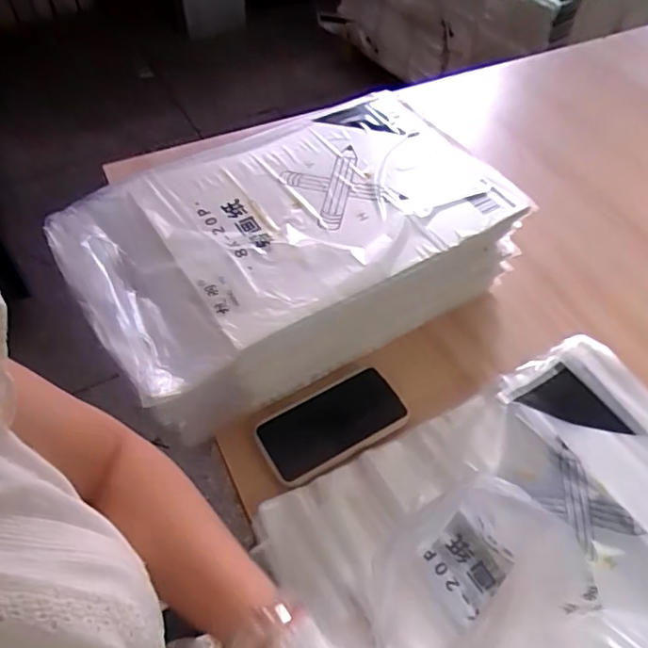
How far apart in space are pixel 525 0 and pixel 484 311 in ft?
4.83

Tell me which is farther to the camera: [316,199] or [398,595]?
[316,199]

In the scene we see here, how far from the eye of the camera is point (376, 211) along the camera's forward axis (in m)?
0.64

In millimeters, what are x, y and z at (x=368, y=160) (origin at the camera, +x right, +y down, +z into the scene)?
(54, -196, 690)

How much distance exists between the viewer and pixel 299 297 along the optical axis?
56.1cm

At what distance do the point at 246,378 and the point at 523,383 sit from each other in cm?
33.0

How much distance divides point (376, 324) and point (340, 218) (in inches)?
5.00

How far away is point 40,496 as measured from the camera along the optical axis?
0.27m

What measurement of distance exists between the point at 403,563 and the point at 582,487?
202 mm

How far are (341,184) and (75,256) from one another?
0.30 m

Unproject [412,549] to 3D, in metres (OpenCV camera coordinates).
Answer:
(0.084, 0.215, 0.548)

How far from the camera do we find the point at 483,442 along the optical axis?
622 mm

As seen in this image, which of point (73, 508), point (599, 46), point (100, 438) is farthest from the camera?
point (599, 46)

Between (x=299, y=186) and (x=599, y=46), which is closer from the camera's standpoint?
(x=299, y=186)

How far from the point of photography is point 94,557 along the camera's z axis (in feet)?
0.94

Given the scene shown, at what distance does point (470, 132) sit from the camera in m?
1.23

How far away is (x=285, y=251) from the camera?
59.8 centimetres

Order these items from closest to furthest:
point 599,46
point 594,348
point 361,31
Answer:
1. point 594,348
2. point 599,46
3. point 361,31

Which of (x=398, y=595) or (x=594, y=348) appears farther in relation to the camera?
(x=594, y=348)

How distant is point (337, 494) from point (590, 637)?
0.25 metres

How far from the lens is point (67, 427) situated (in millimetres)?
378

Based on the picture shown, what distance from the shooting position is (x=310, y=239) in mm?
608

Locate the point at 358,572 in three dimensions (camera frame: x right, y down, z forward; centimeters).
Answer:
(3.3, 23.9, 55.4)
